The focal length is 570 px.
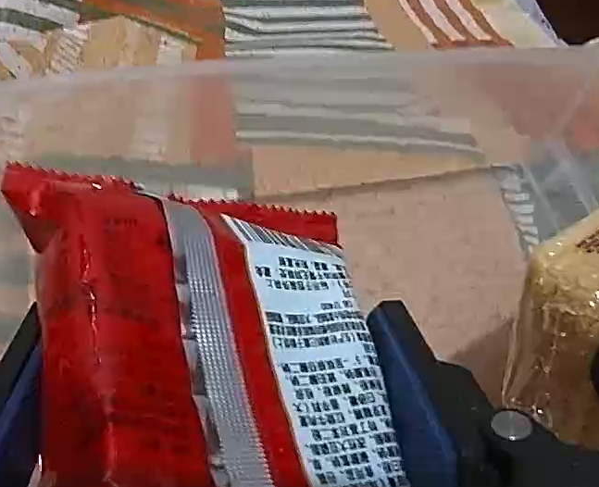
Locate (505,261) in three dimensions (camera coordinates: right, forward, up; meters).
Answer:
(0.089, 0.235, -0.010)

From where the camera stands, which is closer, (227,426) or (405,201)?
(227,426)

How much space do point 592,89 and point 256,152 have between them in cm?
15.3

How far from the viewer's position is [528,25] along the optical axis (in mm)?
452

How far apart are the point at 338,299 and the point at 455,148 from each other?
0.565ft

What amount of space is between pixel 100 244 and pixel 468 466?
0.072 metres

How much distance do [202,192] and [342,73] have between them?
0.081 m

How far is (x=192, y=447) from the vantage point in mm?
82

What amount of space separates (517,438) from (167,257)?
6.9 centimetres

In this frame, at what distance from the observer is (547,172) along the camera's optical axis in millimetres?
260

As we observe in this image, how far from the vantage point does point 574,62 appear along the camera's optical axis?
20.3cm

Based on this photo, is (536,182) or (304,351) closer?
(304,351)

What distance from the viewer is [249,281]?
0.108 meters

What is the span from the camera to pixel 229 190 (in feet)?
0.746

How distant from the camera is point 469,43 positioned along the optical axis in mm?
409

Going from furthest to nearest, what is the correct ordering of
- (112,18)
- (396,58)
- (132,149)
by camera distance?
(112,18), (132,149), (396,58)

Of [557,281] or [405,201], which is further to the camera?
[405,201]

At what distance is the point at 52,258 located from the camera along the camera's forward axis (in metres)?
0.097

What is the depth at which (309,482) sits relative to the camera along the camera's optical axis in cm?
8.6

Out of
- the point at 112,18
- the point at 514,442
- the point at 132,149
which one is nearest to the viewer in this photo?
the point at 514,442

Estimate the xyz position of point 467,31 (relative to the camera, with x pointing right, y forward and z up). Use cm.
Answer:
(14.1, 42.6, 16.7)

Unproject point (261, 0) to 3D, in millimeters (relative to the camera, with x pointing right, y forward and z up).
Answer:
(-29, 443, 201)
